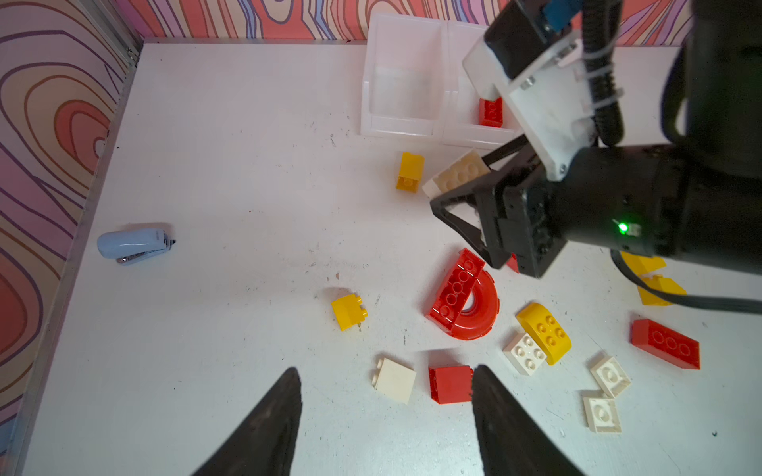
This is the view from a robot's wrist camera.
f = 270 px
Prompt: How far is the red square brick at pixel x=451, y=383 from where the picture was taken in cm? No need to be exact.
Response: 28 centimetres

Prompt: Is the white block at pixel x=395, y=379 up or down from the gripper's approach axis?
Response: down

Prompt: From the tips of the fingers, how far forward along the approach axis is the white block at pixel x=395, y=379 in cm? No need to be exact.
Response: 13 centimetres

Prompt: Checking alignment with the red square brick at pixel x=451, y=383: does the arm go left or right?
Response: right

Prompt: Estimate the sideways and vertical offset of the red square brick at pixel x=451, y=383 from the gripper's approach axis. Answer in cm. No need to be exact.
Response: 7 centimetres to the right, then 17 centimetres down

